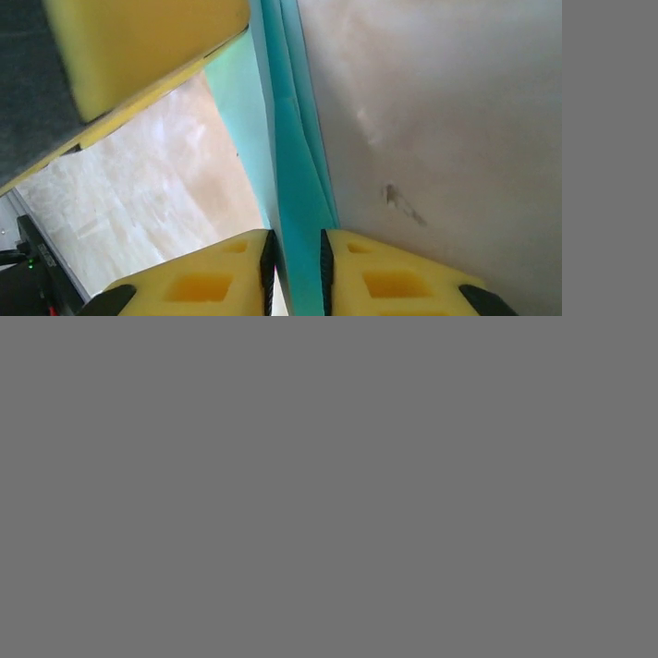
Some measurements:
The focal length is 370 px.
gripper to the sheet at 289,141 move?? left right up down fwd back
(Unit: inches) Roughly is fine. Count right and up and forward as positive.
(0, 1, 0)

